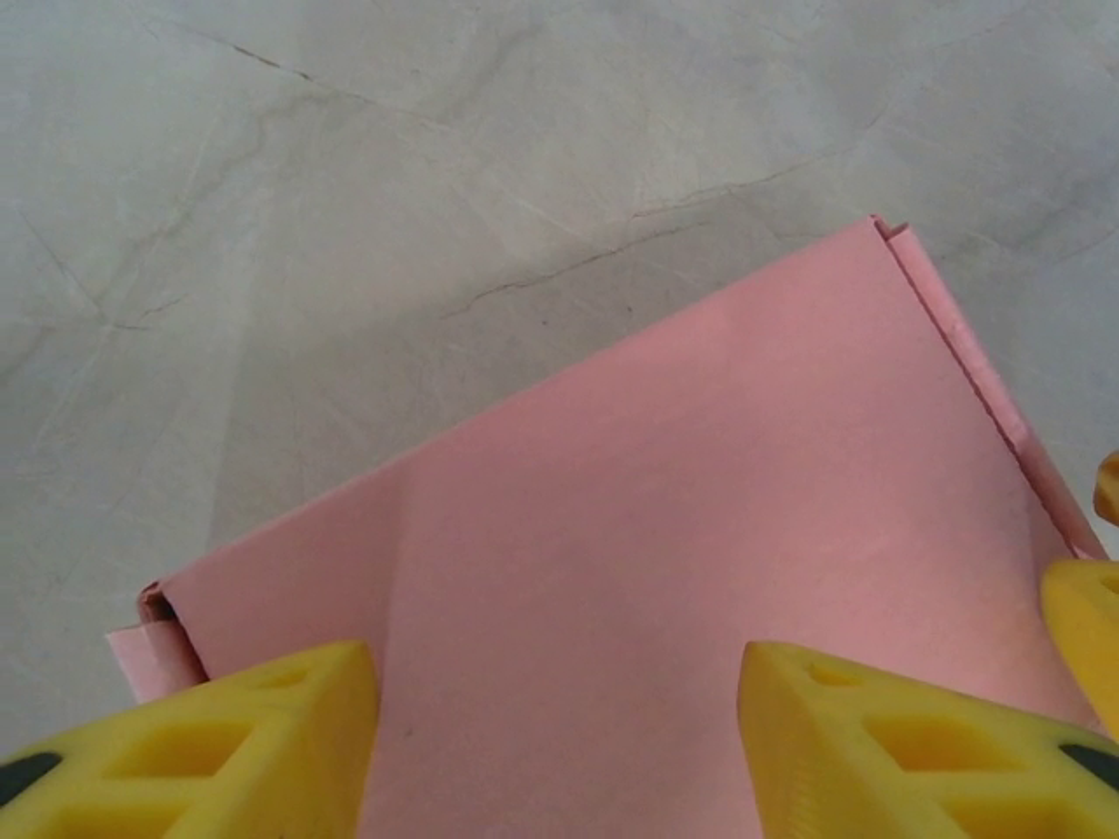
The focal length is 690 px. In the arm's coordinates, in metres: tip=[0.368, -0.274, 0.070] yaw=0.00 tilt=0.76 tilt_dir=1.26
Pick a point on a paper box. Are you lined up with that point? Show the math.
Paper box: at (700, 525)
Where the gripper would land if it went straight down: (537, 675)
Offset right in the image: about 0.027 m
Offset up in the image: about 0.023 m
Image right, in the arm's axes = (cos(yaw), sin(yaw)) = (cos(0.00), sin(0.00)) = (1.000, 0.000)
Image up, in the arm's axes = (-sin(yaw), cos(yaw)) = (0.000, 1.000)
Move = offset right * image right + offset up * image up = 0.027 * (1.000, 0.000) + 0.023 * (0.000, 1.000) = (0.027, 0.023) m
New position = tip + move = (0.368, -0.274) + (0.027, 0.023) = (0.395, -0.251) m
Length of the move = sqrt(0.027^2 + 0.023^2) = 0.035 m
Lined up (within 0.02 m)? 0.035 >= 0.02, so no
